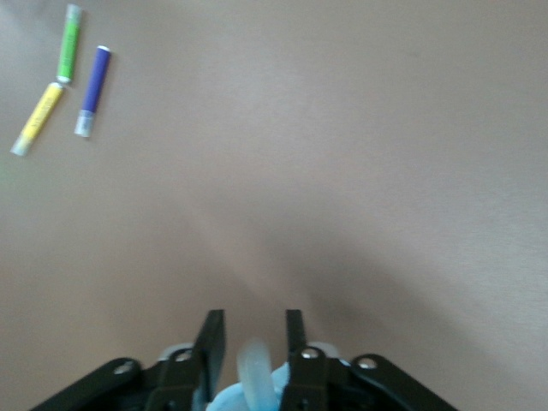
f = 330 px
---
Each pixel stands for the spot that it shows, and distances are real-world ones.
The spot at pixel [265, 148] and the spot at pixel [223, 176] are 5.4 centimeters apart.
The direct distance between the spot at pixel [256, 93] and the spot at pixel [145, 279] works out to 23.6 centimeters.
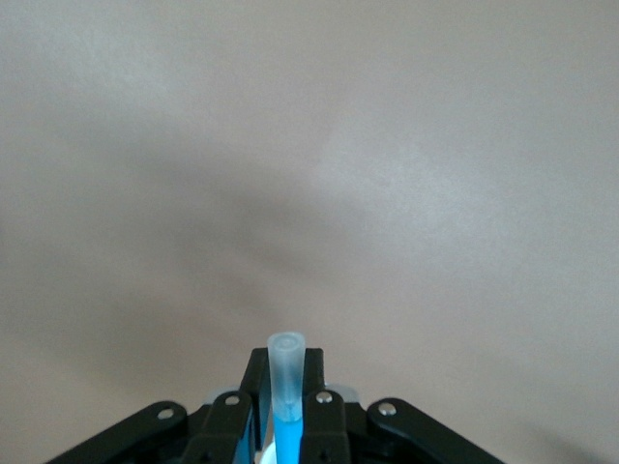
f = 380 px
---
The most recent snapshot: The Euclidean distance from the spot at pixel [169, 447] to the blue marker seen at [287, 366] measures 5.6 centimeters.
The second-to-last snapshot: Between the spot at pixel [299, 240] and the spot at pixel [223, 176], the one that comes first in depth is the spot at pixel [299, 240].
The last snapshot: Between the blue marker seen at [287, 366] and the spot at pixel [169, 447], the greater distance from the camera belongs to the blue marker seen at [287, 366].
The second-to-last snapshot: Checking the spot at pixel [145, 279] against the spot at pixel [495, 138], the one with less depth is the spot at pixel [495, 138].
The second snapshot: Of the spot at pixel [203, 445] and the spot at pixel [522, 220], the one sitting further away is the spot at pixel [522, 220].
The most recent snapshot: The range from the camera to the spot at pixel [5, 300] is 46.8 centimeters.
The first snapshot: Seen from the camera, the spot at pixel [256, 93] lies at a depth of 34.4 centimeters.
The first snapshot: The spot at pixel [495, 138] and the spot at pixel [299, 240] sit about 16.9 centimeters from each other.
